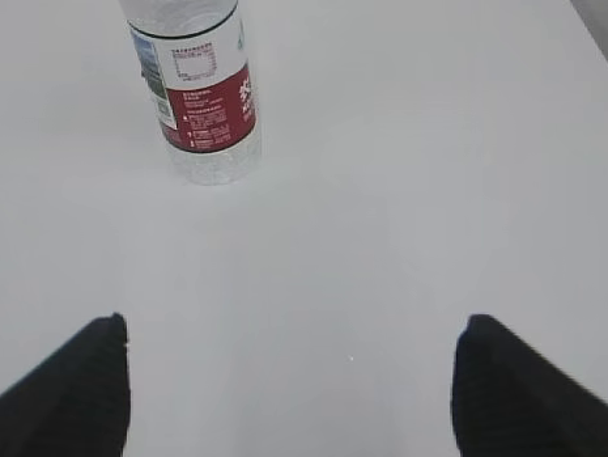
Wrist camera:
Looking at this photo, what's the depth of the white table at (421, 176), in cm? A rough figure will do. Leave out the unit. 43
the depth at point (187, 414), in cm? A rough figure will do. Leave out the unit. 34
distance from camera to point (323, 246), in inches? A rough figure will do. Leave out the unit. 16
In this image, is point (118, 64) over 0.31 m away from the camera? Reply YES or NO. YES
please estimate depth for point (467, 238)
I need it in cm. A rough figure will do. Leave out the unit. 40
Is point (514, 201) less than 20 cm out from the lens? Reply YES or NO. NO
